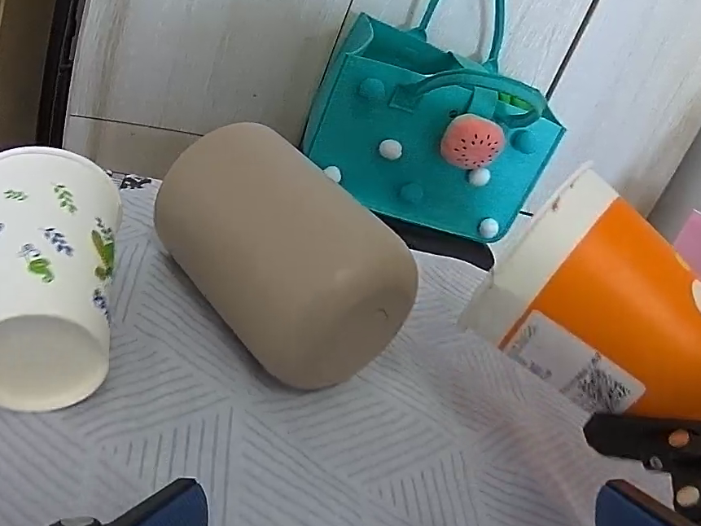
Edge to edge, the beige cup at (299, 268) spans 7.0 centimeters.
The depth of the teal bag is 68.9 centimeters.
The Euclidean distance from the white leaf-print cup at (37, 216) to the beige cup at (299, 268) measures 9.7 centimeters.
